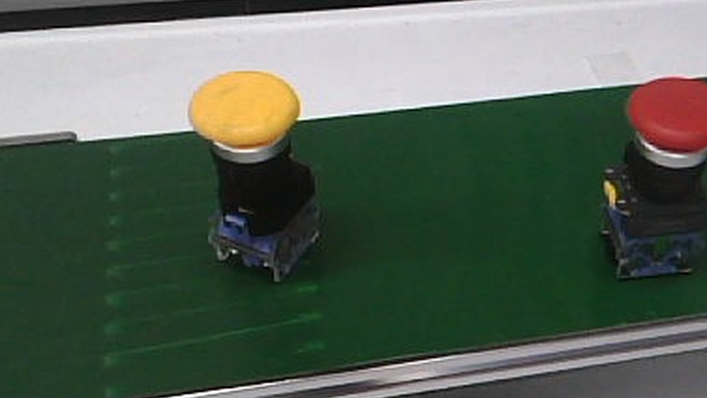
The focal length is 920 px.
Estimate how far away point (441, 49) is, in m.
0.591
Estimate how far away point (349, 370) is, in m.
0.343
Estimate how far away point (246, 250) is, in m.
0.354
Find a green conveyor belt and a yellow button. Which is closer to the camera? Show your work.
Green conveyor belt: pixel (51, 276), depth ≈ 36.4 cm
Yellow button: pixel (242, 107), depth ≈ 31.5 cm
Comparison: 31.5 < 36.4
Answer: yellow button
